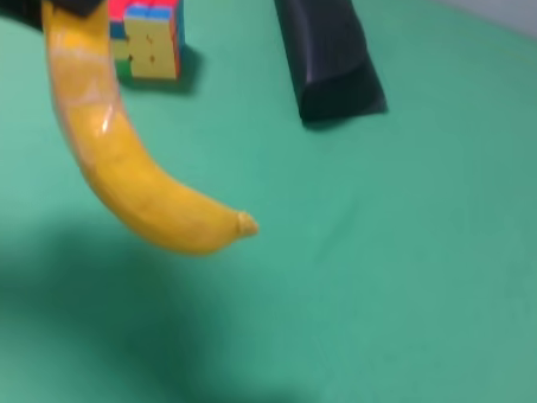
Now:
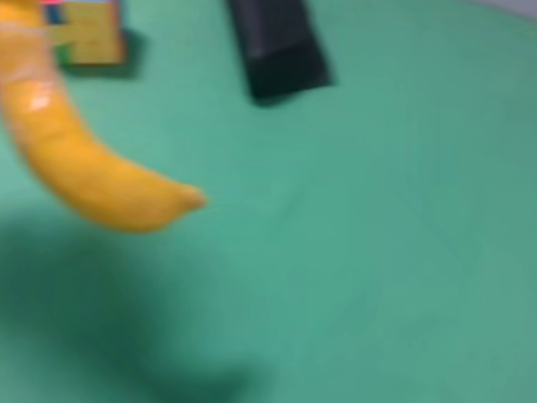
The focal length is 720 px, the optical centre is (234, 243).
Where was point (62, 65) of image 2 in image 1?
[120, 79]
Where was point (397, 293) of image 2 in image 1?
[437, 326]
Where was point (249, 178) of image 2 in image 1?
[296, 201]
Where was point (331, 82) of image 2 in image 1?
[382, 110]
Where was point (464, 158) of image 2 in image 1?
[511, 193]
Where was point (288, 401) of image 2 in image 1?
out of view
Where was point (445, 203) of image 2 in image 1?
[489, 238]
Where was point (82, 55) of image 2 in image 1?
[140, 69]
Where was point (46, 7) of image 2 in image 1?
[108, 25]
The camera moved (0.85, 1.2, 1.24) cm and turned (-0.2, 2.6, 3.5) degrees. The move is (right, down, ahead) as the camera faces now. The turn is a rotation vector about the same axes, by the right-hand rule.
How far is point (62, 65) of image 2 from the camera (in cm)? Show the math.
In image 1: (120, 79)
Lens distortion: small
Corrected for the turn = (120, 79) rotated by (0.2, -2.6, -3.5) degrees = (76, 83)
Shift in y = 83 − 65 = 18 px
Pixels from centre = 83 − 243 = -160 px
Depth = (focal length × move down − pixels from centre × move ahead) / shift = (720 × 1.2 − (-160) × 1.24) / 18 = (864 − (-198.4)) / 18 = 1062.4 / 18 = 59.0 cm
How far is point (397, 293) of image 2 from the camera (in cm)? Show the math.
In image 1: (437, 326)
Lens distortion: small
Corrected for the turn = (437, 326) rotated by (0.2, -2.6, -3.5) degrees = (407, 311)
Shift in y = 311 − 293 = 18 px
Pixels from centre = 311 − 243 = 68 px
Depth = (focal length × move down − pixels from centre × move ahead) / shift = (720 × 1.2 − 68 × 1.24) / 18 = (864 − 84.32) / 18 = 779.68 / 18 = 43.3 cm
